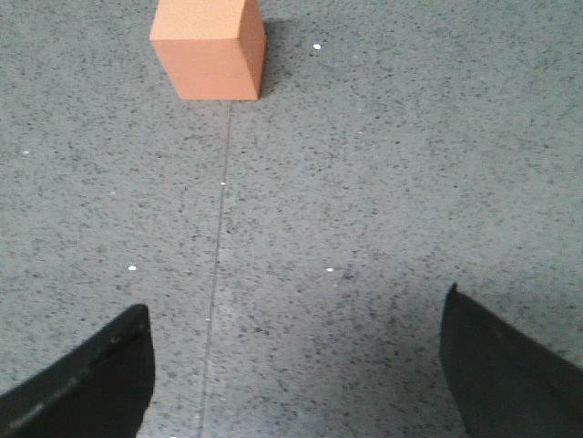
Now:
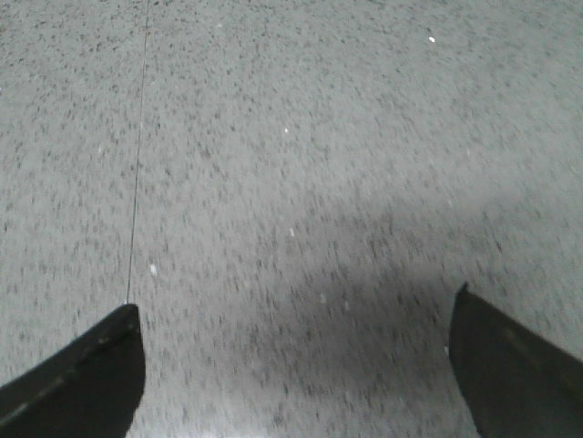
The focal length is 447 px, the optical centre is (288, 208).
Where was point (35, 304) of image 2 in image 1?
[153, 179]
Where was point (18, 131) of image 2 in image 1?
[142, 58]
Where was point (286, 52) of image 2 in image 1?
out of view
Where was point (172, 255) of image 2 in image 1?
[261, 147]
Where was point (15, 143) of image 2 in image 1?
[140, 66]
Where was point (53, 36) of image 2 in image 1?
out of view
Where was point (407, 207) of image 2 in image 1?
[464, 112]
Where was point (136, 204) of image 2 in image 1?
[232, 110]
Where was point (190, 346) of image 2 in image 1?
[274, 213]
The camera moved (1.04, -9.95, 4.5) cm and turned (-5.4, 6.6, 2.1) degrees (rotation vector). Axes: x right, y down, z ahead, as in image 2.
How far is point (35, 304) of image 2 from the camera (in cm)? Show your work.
Same point in image 1: (153, 179)
Lens distortion: small
Corrected for the turn = (153, 179) rotated by (5.4, -6.6, -2.1) degrees = (91, 140)
Parallax in y = 140 − 304 = -164 px
Pixels from centre = 140 − 208 = -68 px
Depth = (focal length × move down − pixels from centre × move ahead) / parallax = (447 × (-9.95) − (-68) × 4.5) / (-164) = (-4447.65 − (-306)) / (-164) = -4141.65 / (-164) = 25.3 cm
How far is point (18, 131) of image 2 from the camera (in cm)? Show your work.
Same point in image 1: (142, 58)
Lens distortion: small
Corrected for the turn = (142, 58) rotated by (5.4, -6.6, -2.1) degrees = (69, 8)
Parallax in y = 8 − 131 = -123 px
Pixels from centre = 8 − 208 = -200 px
Depth = (focal length × move down − pixels from centre × move ahead) / parallax = (447 × (-9.95) − (-200) × 4.5) / (-123) = (-4447.65 − (-900)) / (-123) = -3547.65 / (-123) = 28.8 cm
